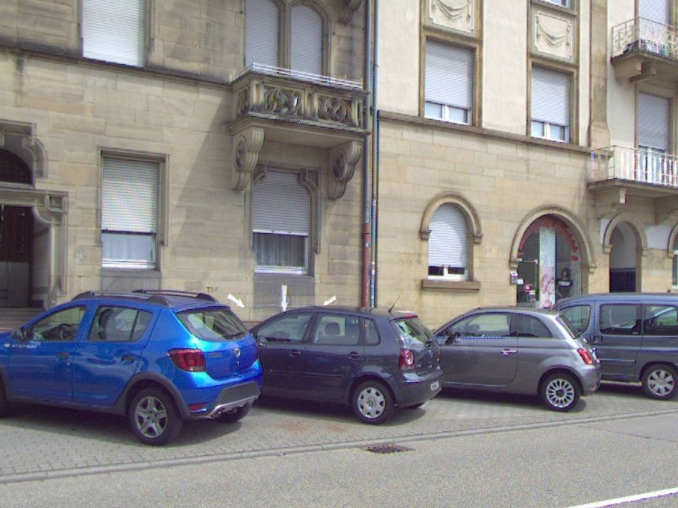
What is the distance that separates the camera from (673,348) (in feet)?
41.1

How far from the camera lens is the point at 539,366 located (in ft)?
37.5

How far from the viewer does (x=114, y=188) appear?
14110 mm

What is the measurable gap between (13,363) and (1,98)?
236 inches

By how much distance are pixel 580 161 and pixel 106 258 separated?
43.1 feet

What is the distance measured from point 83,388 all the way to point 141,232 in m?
6.75

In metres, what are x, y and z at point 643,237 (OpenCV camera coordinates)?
(8.96, -0.45, 21.68)

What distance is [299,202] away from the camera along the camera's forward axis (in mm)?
16170

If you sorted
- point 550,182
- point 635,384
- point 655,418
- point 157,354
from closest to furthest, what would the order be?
1. point 157,354
2. point 655,418
3. point 635,384
4. point 550,182

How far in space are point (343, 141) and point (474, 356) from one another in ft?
19.4

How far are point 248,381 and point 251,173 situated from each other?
734 centimetres

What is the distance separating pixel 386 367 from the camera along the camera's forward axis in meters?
9.58

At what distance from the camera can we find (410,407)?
34.4 feet

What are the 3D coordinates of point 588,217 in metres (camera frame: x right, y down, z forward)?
(6.97, -0.98, 20.58)

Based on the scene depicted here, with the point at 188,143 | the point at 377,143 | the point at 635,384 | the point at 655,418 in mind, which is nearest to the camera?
the point at 655,418

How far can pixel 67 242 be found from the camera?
13.4 m

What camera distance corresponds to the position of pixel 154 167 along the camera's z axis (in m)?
14.5

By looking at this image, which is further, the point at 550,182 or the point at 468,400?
the point at 550,182

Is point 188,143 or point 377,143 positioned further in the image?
point 377,143

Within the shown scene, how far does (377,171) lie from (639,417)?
8493 millimetres

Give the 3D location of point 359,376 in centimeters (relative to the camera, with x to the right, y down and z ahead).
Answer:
(27, 158, 976)

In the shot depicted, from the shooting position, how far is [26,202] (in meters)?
13.3

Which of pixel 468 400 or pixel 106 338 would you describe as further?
pixel 468 400
